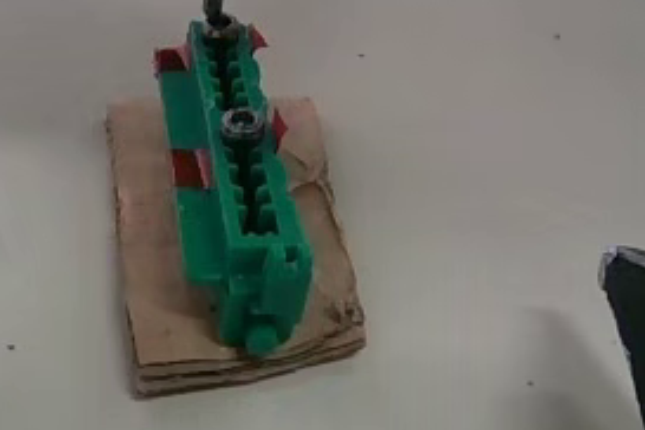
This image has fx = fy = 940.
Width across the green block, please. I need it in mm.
13 mm
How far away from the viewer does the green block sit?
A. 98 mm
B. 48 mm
A.
